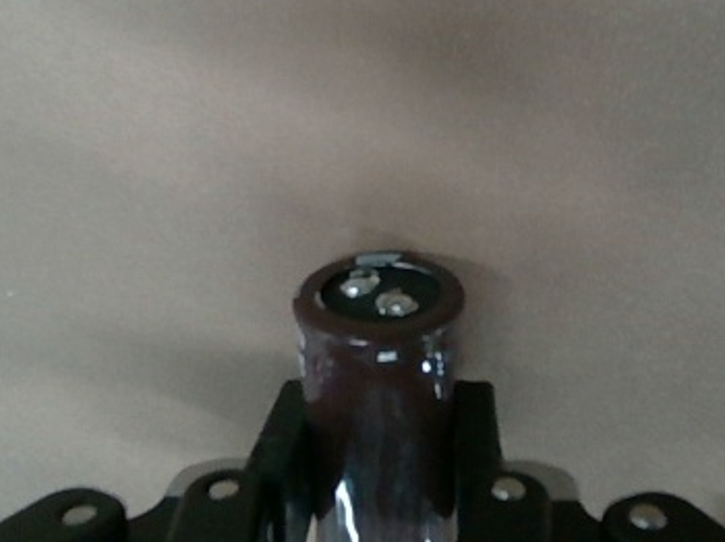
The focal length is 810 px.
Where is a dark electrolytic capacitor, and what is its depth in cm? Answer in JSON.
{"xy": [382, 342], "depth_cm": 12.7}
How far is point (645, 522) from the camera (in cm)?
10.8
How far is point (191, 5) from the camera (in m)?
0.141
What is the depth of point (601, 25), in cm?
14.1
